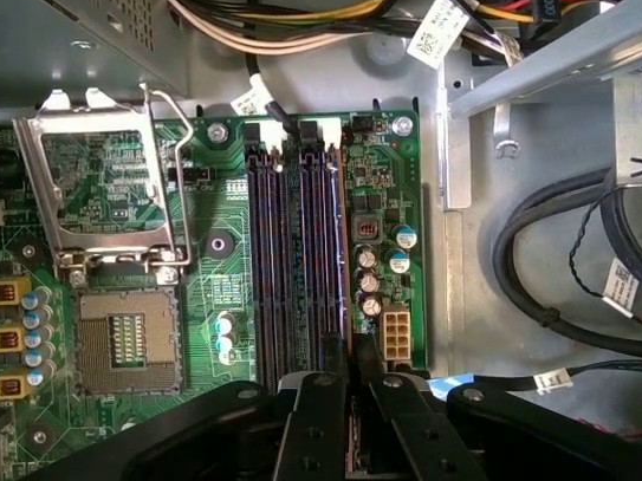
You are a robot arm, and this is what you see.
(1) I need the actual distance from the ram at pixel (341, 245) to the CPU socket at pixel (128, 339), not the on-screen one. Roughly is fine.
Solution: 0.09 metres
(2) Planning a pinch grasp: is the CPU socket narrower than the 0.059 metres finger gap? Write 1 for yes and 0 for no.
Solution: 1
